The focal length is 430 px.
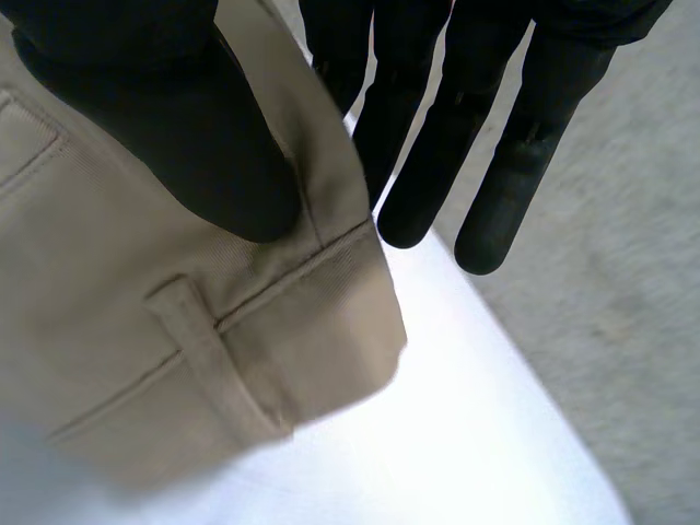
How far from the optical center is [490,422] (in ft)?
1.488

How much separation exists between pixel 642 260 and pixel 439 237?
267mm

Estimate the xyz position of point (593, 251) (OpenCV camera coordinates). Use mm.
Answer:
(330, -11, 572)

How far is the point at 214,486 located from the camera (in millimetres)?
212

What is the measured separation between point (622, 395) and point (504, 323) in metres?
0.180

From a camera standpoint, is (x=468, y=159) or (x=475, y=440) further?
(x=468, y=159)

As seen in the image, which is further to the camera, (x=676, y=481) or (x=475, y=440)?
(x=676, y=481)

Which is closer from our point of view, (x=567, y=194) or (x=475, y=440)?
(x=475, y=440)

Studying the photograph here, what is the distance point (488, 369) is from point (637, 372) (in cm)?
22.3

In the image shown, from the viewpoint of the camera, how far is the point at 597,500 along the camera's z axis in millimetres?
559

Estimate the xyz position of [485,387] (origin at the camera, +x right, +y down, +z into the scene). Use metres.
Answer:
(0.160, 0.149, 0.495)

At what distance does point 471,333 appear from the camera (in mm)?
557

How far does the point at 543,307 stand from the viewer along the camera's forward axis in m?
0.619

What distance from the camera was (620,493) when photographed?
0.616m

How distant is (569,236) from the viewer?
0.583 meters

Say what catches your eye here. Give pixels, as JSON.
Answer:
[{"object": "waistband", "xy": [219, 317]}]

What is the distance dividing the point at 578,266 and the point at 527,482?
0.294m

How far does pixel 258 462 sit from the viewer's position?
23.4 cm
